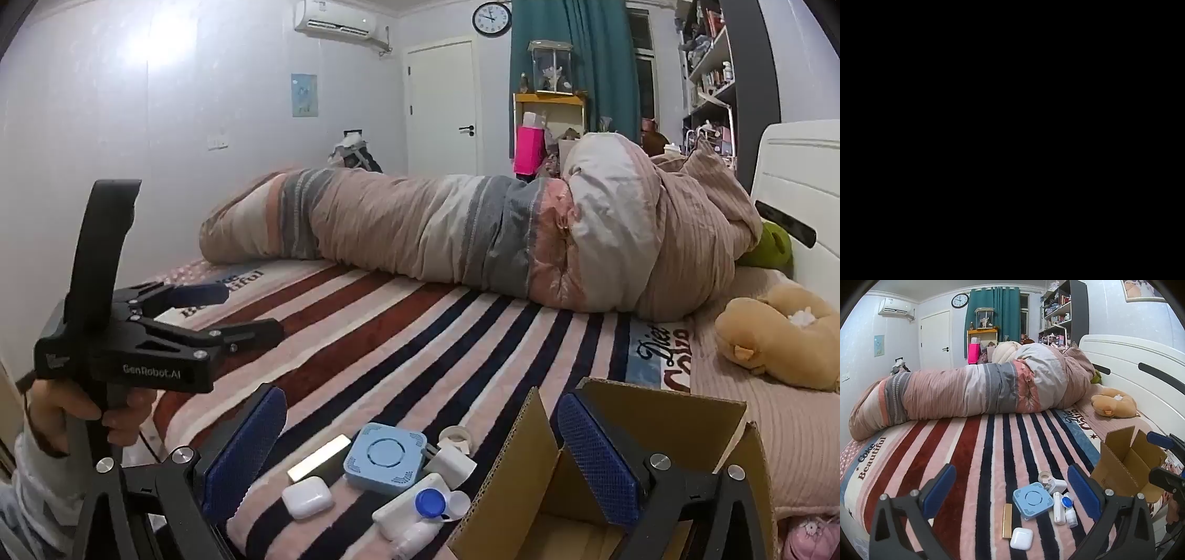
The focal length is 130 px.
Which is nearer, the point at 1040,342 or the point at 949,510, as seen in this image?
the point at 949,510

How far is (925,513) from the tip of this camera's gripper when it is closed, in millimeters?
95

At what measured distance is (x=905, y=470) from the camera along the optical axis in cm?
31.8

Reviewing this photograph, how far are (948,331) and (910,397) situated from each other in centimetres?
286.9

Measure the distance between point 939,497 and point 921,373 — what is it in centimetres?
68.5

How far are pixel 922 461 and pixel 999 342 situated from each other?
2.809 meters

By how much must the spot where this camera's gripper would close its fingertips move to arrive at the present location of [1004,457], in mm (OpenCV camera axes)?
(-26, 67, 296)

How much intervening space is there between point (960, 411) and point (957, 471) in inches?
12.40

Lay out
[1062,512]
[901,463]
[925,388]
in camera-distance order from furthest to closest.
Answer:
[925,388], [901,463], [1062,512]

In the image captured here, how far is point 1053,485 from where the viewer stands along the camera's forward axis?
0.961 feet

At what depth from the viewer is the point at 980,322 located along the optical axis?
206.1 centimetres

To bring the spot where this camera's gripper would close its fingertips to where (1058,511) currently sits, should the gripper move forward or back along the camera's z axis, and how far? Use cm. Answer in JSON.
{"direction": "forward", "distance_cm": 11.1}

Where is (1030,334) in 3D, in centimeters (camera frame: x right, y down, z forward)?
(39.9, -205.3, 245.8)

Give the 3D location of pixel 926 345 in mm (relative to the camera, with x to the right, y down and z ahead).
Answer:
(-2098, -1985, 2288)

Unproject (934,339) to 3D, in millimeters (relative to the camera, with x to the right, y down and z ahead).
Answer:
(-1872, -2077, 2249)

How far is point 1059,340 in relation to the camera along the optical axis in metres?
1.717

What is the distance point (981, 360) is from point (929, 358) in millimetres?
1442

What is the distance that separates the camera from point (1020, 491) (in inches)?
11.38

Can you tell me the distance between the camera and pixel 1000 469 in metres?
0.380

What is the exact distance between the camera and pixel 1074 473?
0.095 m

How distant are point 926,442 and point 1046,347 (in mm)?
733

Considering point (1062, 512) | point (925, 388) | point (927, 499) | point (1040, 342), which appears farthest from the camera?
point (1040, 342)

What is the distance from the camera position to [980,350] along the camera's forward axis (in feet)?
7.641

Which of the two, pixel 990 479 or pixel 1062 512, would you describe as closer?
pixel 1062 512

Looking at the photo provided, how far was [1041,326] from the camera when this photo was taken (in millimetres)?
2157

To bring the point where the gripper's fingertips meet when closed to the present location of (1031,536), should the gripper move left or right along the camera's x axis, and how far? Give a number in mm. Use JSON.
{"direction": "right", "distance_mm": 38}

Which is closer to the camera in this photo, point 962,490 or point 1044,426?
point 962,490
